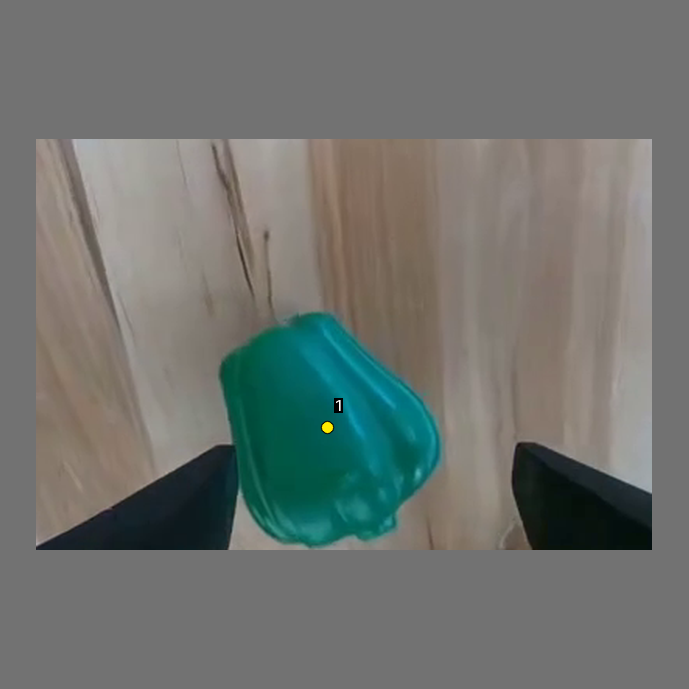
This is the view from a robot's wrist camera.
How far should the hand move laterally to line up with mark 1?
Left: 0.012 m.
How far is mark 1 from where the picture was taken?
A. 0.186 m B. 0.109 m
B.
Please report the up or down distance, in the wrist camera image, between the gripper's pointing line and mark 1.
Up: 0.008 m.
